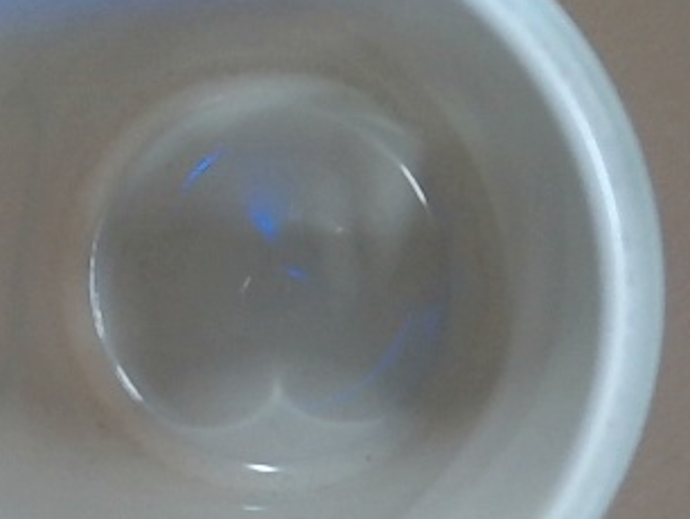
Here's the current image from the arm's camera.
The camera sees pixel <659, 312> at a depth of 4 inches.
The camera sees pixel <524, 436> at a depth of 4 inches.
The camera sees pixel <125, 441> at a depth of 7 inches.
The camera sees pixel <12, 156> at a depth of 6 inches.
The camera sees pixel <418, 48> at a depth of 5 inches.
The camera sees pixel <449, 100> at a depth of 5 inches.
